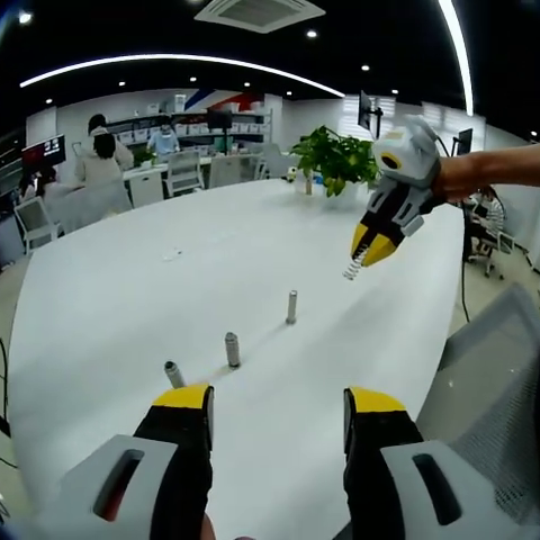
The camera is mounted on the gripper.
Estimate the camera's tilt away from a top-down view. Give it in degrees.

59

